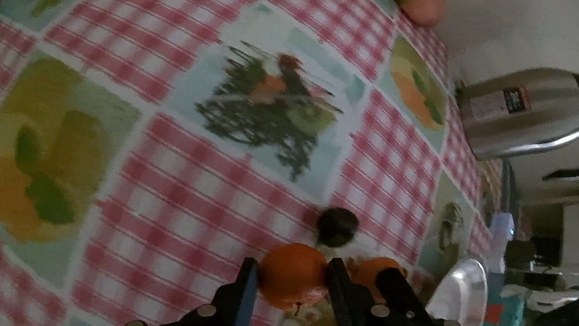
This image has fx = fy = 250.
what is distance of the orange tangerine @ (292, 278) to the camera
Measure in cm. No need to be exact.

It's roughly 11 cm from the lens.

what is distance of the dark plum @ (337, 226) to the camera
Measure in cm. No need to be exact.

It's roughly 15 cm from the lens.

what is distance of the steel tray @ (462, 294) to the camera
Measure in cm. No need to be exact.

It's roughly 27 cm from the lens.

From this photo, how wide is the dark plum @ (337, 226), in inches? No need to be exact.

About 1 in.

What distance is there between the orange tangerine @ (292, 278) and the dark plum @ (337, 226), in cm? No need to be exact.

Approximately 5 cm.

